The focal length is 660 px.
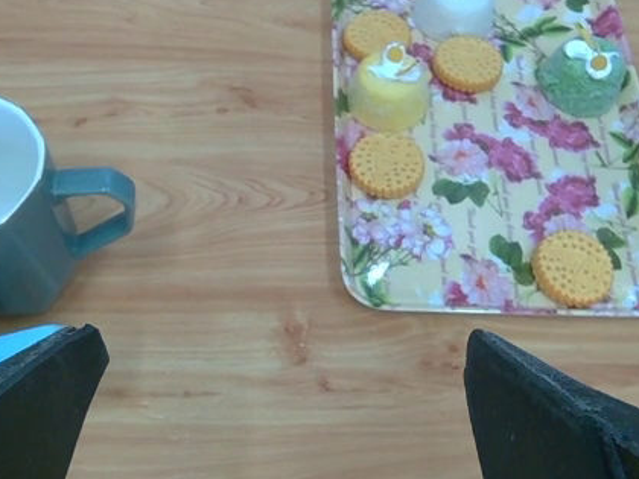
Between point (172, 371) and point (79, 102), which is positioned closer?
point (172, 371)

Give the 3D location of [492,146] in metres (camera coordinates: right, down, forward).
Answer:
(0.115, -0.062, 0.450)

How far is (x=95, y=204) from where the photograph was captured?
0.382 meters

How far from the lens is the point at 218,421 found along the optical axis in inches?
13.78

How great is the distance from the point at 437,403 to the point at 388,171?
0.147 meters

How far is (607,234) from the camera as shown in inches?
16.75

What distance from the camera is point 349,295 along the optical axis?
15.49 inches

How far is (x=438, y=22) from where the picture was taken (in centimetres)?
48.4

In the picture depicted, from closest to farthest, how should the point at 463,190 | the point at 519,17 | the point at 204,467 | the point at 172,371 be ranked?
the point at 204,467 < the point at 172,371 < the point at 463,190 < the point at 519,17

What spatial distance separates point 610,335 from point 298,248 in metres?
0.192

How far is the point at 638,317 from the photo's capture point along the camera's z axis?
0.403 metres

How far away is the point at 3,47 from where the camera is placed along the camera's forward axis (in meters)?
0.464

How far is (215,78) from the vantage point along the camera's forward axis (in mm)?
466

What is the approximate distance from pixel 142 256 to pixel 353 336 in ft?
0.447

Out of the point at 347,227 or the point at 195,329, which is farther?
the point at 347,227

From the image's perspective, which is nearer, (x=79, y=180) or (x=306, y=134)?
(x=79, y=180)

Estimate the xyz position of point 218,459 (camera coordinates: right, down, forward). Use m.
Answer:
(-0.054, 0.117, 0.340)

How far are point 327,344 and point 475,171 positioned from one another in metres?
0.156

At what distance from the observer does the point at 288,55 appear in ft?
1.583

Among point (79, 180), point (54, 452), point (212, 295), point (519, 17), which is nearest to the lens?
point (54, 452)

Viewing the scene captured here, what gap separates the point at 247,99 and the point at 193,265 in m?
0.133

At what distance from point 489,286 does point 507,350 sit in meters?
0.280

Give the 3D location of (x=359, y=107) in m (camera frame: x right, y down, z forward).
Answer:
(0.026, -0.088, 0.443)
